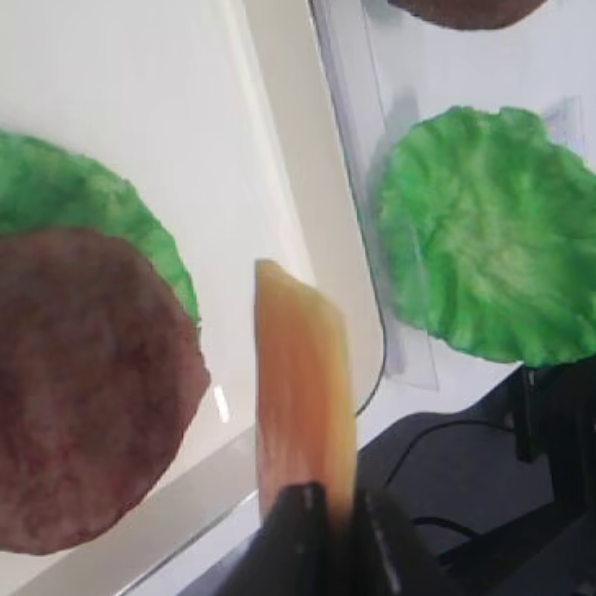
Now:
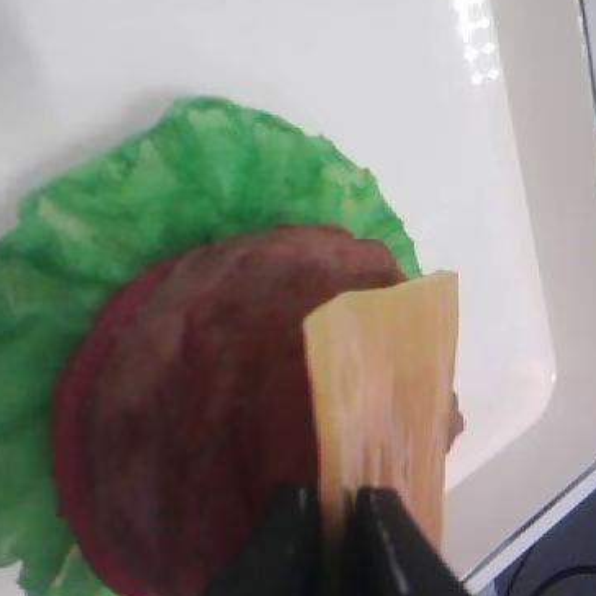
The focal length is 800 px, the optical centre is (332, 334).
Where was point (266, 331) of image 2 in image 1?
[19, 310]
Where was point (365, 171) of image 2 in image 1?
[126, 181]
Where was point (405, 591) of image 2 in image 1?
on the gripper
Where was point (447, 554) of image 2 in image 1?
[222, 489]
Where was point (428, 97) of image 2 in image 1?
[198, 117]
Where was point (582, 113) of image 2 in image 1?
[328, 133]
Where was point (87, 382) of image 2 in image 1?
out of view
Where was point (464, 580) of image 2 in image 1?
[234, 509]
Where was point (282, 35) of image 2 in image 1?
[58, 68]
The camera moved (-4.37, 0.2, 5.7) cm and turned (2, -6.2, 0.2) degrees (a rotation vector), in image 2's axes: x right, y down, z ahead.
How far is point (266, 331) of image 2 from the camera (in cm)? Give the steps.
Match in image 1: (19, 310)
Lens distortion: small
With the camera's turn undone = (19, 310) rotated by (-2, 6.2, -0.2) degrees = (115, 339)
Disparity in x = 115 − 266 = -151 px
Pixels from centre = 115 − 332 = -217 px
Depth = (focal length × move right − pixels from centre × move ahead) / disparity = (800 × (-4.37) − (-217) × 5.7) / (-151) = (-3496 − (-1236.9)) / (-151) = -2259.1 / (-151) = 15.0 cm
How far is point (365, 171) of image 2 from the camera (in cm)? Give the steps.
Match in image 1: (126, 181)
Lens distortion: small
With the camera's turn undone = (126, 181) rotated by (-2, 6.2, -0.2) degrees = (217, 213)
Disparity in x = 217 − 365 = -148 px
Pixels from centre = 217 − 332 = -115 px
Depth = (focal length × move right − pixels from centre × move ahead) / disparity = (800 × (-4.37) − (-115) × 5.7) / (-148) = (-3496 − (-655.5)) / (-148) = -2840.5 / (-148) = 19.2 cm
